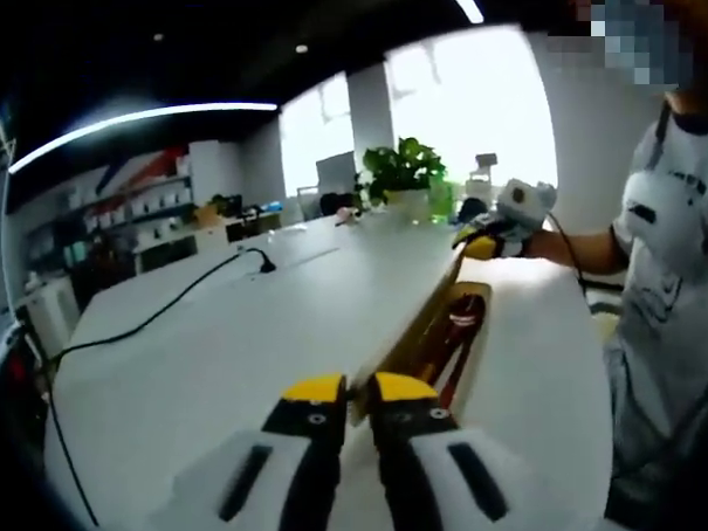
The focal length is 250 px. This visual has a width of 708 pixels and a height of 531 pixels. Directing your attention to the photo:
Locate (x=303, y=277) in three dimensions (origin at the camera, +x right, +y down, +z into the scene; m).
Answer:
(-0.097, 0.024, 0.467)

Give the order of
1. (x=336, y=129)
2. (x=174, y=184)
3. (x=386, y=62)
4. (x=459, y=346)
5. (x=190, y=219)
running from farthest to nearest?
(x=174, y=184), (x=336, y=129), (x=190, y=219), (x=386, y=62), (x=459, y=346)

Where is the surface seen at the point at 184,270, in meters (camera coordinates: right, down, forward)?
(-0.544, 0.016, 0.648)

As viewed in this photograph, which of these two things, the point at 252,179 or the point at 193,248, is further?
the point at 252,179

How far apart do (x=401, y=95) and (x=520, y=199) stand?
9.288 ft

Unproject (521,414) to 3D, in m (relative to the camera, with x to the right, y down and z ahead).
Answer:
(0.121, 0.109, 0.122)

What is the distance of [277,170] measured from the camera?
13.490 feet

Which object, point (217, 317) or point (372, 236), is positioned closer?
point (217, 317)

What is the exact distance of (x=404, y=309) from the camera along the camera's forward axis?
307mm

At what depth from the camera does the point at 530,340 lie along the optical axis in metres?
0.196

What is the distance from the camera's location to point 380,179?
100.2 centimetres

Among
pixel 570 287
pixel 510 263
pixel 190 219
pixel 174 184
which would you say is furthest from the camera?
pixel 174 184

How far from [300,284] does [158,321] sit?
281 mm

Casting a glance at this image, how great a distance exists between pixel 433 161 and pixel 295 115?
3.589 meters

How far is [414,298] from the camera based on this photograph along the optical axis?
0.331 metres

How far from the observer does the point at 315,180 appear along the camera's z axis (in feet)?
12.029

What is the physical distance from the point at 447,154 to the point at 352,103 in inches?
58.36

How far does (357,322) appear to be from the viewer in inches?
11.38

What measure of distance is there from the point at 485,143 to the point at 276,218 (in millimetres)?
2705

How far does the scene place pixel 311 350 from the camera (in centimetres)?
24.4

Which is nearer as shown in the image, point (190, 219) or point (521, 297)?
point (521, 297)

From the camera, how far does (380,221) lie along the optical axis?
1.046 meters

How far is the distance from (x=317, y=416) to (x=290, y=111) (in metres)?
4.512
